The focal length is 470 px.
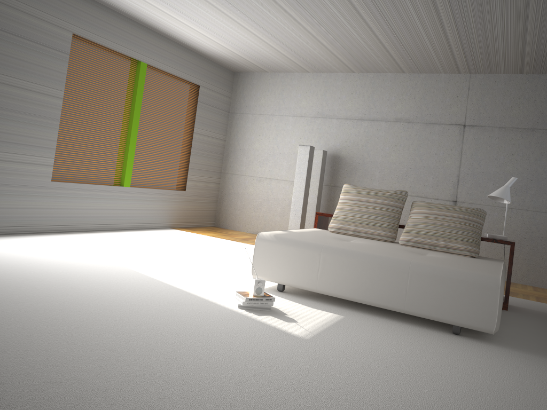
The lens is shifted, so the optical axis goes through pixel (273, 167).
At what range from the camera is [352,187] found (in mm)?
5748

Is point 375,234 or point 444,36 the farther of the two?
point 444,36

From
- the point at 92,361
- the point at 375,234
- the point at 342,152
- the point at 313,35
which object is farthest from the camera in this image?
the point at 342,152

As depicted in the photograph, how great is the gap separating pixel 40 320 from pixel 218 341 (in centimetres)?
108

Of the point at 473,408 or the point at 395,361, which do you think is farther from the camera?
the point at 395,361

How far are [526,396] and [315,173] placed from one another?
572cm

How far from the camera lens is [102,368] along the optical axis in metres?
2.30

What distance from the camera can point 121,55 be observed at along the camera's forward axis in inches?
282

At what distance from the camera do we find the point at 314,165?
8210 mm

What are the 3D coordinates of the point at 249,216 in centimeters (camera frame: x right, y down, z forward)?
(-47, 95, 912)

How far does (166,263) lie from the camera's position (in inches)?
200

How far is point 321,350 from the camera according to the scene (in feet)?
9.71

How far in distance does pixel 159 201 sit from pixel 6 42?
3.43 meters

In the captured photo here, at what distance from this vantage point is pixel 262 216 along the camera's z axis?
899cm

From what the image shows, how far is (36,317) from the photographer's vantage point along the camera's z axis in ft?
9.50

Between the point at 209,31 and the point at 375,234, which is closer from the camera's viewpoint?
the point at 375,234

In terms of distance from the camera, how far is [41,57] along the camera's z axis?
18.8 feet

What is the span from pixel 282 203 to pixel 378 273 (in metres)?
4.92

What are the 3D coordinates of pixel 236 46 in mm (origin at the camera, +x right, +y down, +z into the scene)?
(-604, -1971, 7681)

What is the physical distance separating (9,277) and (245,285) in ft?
6.58

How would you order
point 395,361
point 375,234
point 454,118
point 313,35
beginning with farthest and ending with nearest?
point 454,118 → point 313,35 → point 375,234 → point 395,361

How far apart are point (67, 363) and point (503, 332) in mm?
3433

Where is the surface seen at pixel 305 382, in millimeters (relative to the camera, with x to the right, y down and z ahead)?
(164, 1113, 2441)
